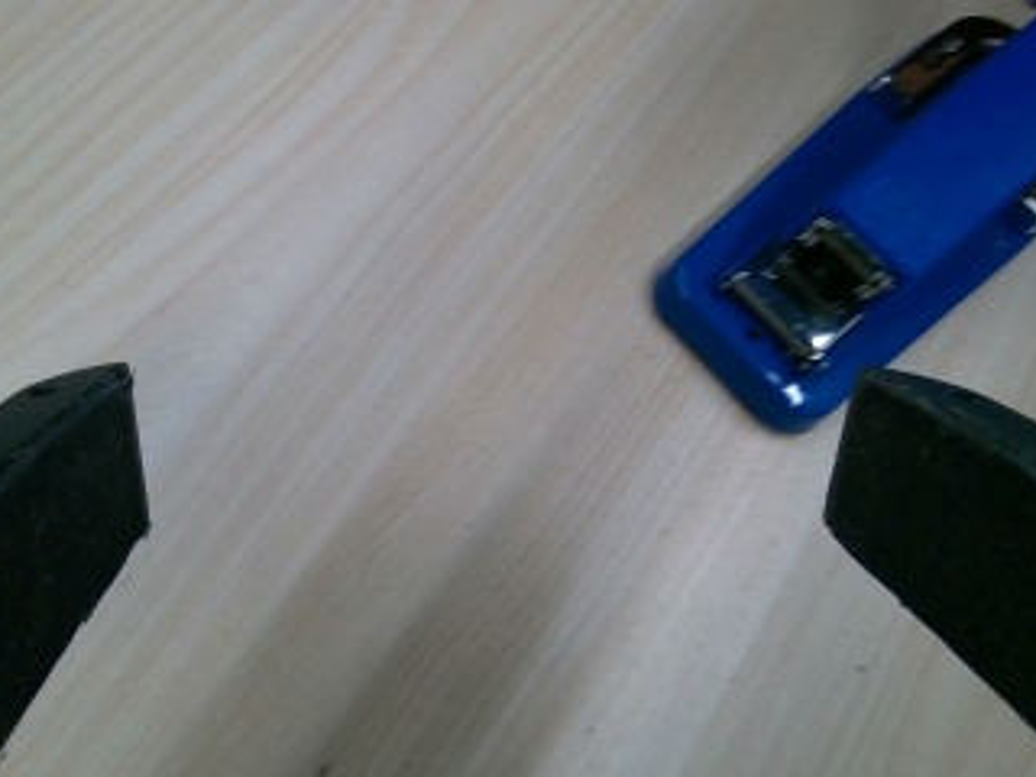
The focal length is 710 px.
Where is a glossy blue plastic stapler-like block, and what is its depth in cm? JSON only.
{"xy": [943, 166], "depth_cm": 13.9}
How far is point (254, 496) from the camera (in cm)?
14.6
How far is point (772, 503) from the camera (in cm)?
15.6
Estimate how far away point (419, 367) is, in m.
0.158
